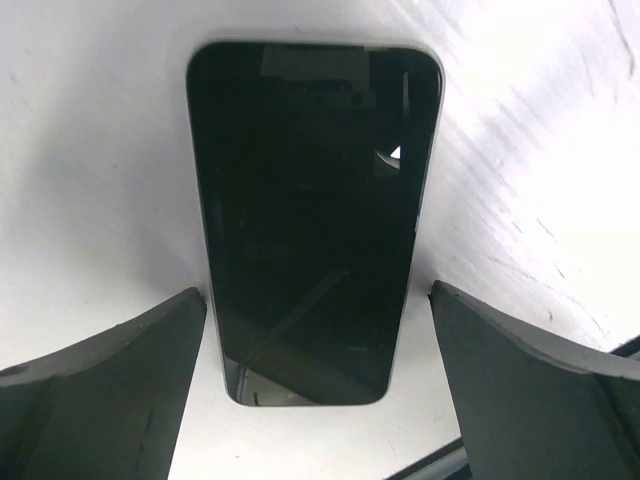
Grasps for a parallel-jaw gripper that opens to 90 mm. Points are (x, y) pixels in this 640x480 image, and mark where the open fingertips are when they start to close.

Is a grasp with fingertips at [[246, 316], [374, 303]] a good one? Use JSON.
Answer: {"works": false, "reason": "too_narrow"}

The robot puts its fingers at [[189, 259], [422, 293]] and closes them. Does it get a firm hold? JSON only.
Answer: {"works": true}

